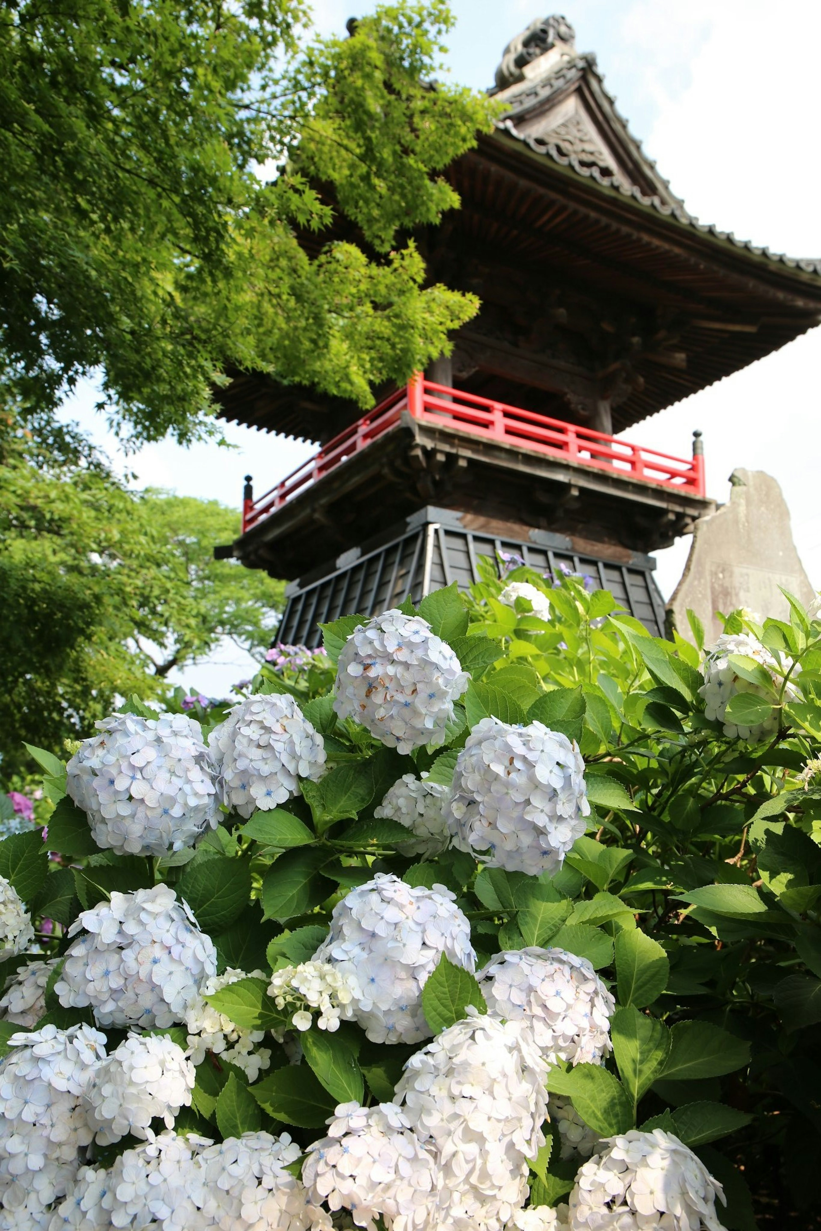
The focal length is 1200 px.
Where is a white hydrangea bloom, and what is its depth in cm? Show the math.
Location: (394, 952)
Endpoints: (380, 1042), (405, 884)
Apparent size = √((405 − 380)² + (1042 − 884)²) = 160 px
Real size ≈ 14.5 cm
Distance = focal length × real size ÷ apparent size = 1200 × 14.5 ÷ 160 = 108.8 cm
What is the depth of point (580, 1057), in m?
1.107
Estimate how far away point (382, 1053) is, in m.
1.108
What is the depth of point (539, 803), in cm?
113.6
